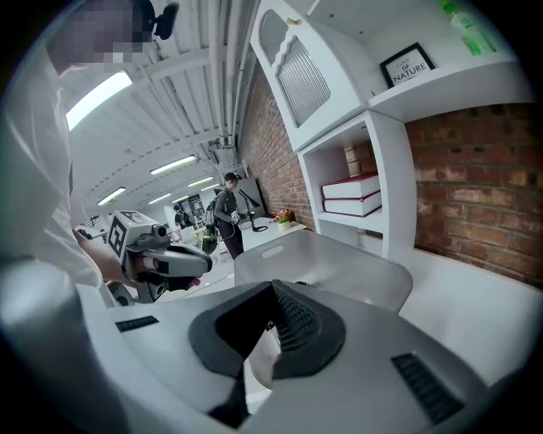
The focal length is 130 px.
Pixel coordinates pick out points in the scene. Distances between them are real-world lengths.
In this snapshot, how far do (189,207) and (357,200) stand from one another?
14.456 feet

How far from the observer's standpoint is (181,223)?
3462 millimetres

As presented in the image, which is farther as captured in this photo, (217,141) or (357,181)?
(217,141)

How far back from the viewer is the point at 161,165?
8.036ft

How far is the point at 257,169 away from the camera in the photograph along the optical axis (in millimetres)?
2255

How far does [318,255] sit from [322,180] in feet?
0.90

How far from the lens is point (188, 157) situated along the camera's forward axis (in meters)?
2.63

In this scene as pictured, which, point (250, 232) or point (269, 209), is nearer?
point (250, 232)

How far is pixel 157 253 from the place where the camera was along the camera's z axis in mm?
150

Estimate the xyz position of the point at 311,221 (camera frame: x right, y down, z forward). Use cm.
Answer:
(35.5, 2.7, 113.7)

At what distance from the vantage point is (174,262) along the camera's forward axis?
5.95 inches

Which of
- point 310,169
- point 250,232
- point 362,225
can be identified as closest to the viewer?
point 362,225

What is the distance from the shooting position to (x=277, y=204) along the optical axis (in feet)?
6.29

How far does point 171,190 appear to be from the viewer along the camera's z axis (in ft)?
11.25

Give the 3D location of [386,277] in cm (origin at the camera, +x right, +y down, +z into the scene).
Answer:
(20.0, 10.4, 17.0)

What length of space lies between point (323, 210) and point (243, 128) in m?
2.52

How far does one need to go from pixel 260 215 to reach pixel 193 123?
2.28 metres
